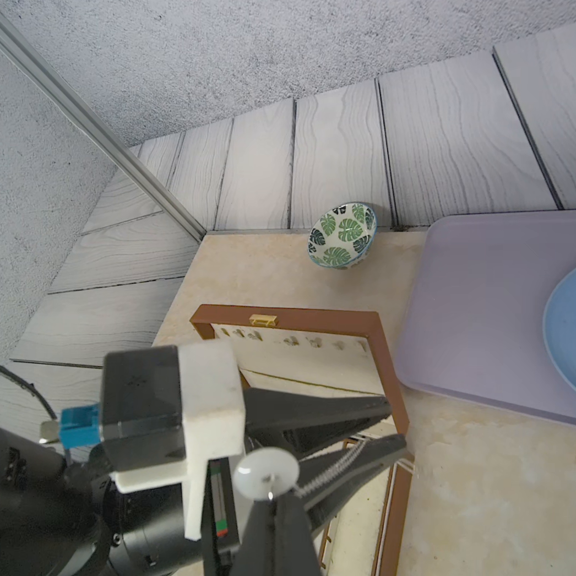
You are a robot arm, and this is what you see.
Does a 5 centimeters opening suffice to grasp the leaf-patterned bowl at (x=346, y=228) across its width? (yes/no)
No.
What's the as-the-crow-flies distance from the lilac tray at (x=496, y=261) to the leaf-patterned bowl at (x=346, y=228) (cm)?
24.3 centimeters.
